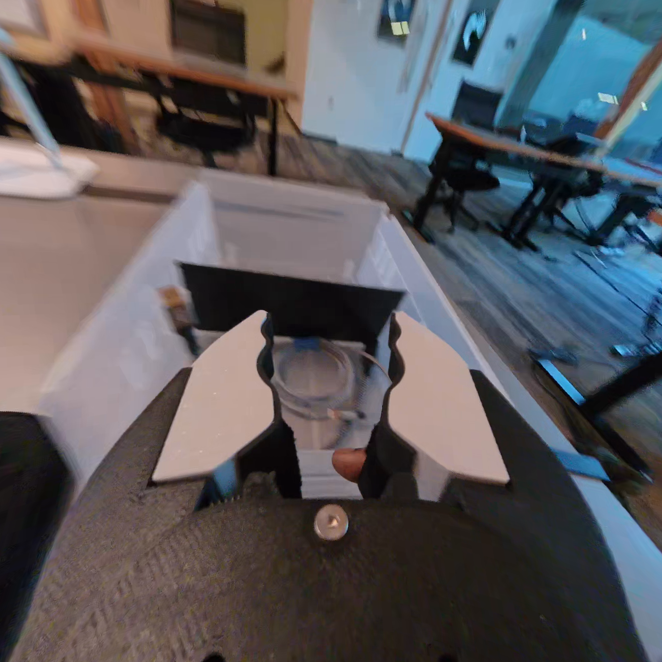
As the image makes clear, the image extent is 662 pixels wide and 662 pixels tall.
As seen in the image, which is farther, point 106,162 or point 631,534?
point 106,162

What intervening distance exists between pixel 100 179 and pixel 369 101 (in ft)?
15.433

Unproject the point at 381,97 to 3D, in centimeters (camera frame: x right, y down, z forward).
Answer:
(71.6, -331.2, 393.8)

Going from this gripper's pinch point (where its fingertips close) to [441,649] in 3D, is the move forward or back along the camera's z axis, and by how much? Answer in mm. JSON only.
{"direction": "back", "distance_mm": 107}

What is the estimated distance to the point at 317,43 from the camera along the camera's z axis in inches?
134.26

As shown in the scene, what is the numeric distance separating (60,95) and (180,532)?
234.2 centimetres

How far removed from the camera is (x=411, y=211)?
2735 mm

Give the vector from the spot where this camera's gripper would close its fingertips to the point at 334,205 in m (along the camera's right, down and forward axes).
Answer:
(0.005, -0.141, 0.185)

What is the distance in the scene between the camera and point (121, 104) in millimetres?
2011

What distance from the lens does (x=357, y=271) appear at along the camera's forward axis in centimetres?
38.9

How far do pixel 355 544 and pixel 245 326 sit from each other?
0.084 meters

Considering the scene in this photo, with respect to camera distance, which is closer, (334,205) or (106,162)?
(334,205)

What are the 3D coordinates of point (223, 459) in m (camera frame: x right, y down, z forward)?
(-0.025, 0.030, 0.064)

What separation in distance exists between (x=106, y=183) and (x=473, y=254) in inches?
97.12

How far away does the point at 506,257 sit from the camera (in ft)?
7.892

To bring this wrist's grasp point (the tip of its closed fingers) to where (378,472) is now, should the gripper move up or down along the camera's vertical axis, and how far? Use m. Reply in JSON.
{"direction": "down", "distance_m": 0.075}

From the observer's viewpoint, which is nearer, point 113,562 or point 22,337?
point 113,562

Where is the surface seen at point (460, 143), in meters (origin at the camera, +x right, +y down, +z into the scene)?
(0.933, -1.352, 2.007)

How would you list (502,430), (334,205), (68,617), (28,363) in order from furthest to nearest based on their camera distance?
(334,205) → (28,363) → (502,430) → (68,617)

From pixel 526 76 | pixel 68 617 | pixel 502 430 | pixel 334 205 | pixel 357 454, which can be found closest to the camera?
pixel 68 617

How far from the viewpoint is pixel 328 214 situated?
0.337m

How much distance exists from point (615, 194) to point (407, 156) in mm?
2752

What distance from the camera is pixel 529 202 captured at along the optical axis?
8.212ft

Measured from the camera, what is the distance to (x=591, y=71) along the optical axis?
367.4cm

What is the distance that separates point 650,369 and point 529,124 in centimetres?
458.0

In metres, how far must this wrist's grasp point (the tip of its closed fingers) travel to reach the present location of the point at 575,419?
1.607

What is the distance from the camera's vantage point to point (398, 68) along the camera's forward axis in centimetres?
375.6
